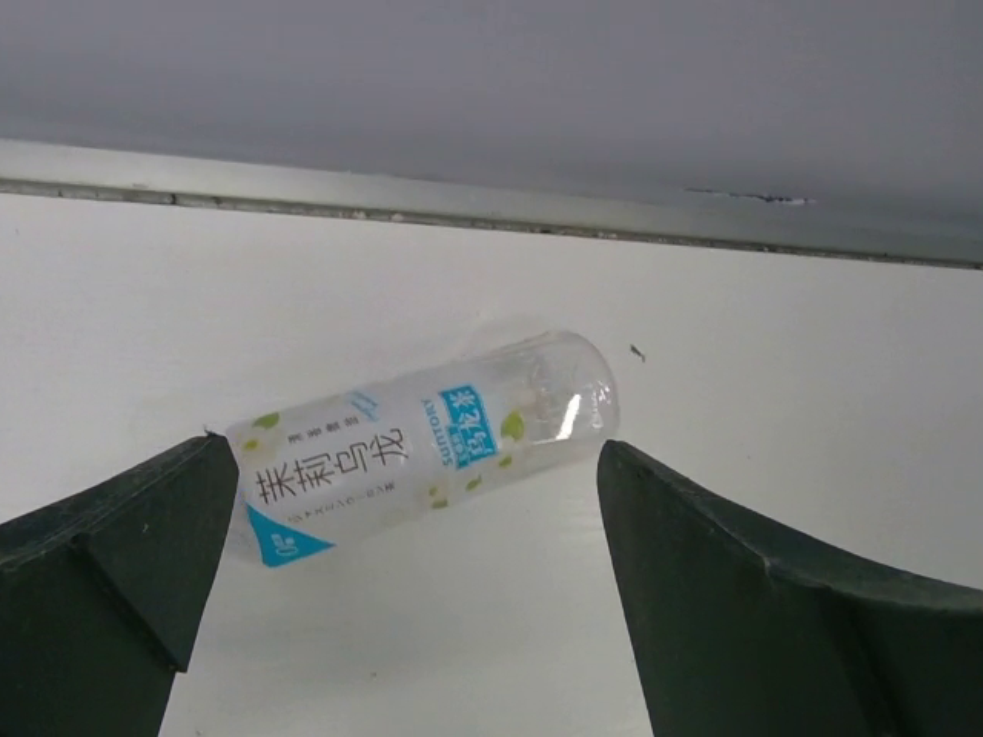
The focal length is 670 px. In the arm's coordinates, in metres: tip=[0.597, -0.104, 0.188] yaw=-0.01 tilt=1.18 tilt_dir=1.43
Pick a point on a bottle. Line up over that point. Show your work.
Bottle: at (364, 459)
Going straight down, the gripper lands at: (332, 497)
Offset right in the picture ≈ 0.013 m
Offset up in the picture ≈ 0.015 m
Picture right, in the arm's axes = (cos(yaw), sin(yaw)) = (cos(-0.01), sin(-0.01)) = (1.000, -0.010)
Picture up, in the arm's axes = (-sin(yaw), cos(yaw)) = (0.010, 1.000)
Move = offset right * picture right + offset up * picture up = 0.013 * (1.000, -0.010) + 0.015 * (0.010, 1.000) = (0.013, 0.015) m
New position = tip + move = (0.597, -0.104) + (0.013, 0.015) = (0.610, -0.089) m
Distance to move = sqrt(0.013^2 + 0.015^2) = 0.01985 m
Lined up before moving (within 0.02 m)? 0.01985 < 0.02, so yes
